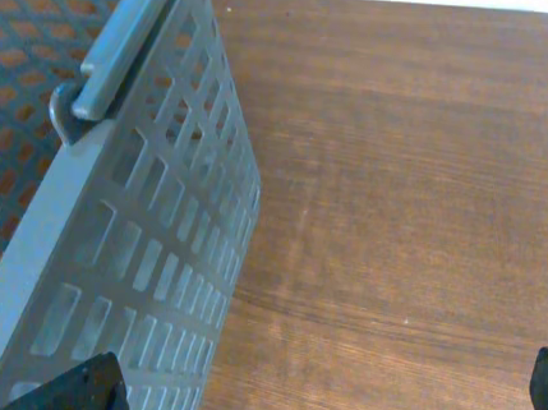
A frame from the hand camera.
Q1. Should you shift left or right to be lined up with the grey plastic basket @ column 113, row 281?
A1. left

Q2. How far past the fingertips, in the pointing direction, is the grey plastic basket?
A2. 87mm

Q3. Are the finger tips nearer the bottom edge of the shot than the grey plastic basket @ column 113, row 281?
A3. yes

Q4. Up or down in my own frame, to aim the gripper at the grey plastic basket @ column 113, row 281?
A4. down

